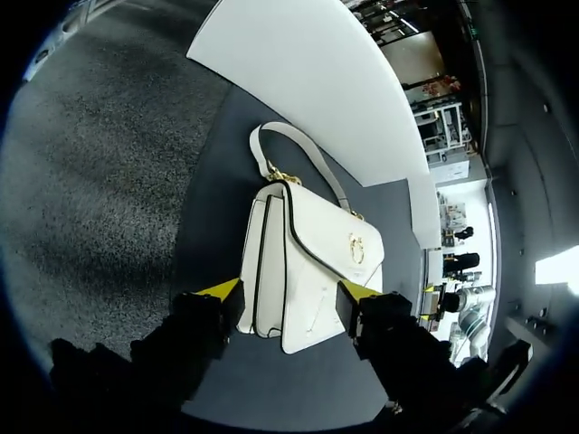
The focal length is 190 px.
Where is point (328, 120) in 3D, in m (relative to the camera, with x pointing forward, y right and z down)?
(0.222, 0.051, -0.122)

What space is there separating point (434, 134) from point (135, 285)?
4.379 m

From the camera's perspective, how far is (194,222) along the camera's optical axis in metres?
0.143

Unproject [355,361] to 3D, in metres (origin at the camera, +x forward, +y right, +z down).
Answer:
(0.298, 0.138, 0.307)

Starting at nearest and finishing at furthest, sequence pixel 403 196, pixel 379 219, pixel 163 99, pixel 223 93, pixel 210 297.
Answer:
pixel 210 297
pixel 163 99
pixel 223 93
pixel 379 219
pixel 403 196

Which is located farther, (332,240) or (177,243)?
(332,240)

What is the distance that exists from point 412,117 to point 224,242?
261 millimetres

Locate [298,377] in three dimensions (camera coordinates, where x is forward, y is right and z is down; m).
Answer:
(0.191, 0.012, 0.222)

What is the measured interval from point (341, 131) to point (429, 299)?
7.354ft

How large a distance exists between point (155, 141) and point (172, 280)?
0.374 ft

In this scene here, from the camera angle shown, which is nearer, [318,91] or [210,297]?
[210,297]

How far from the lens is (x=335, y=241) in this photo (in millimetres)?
165

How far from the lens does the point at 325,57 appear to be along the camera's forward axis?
0.135 meters

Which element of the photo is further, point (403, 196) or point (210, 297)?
point (403, 196)

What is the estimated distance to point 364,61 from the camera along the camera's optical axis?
130 mm

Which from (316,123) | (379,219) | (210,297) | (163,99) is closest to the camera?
(210,297)

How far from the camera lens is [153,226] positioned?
0.118 meters

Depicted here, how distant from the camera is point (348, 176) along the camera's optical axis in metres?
0.336

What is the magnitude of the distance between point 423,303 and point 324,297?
166.6 centimetres

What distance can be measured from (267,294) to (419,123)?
3831 millimetres

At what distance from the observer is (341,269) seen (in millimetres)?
162

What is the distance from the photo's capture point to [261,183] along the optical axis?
0.643 feet

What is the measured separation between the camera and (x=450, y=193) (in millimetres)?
3996
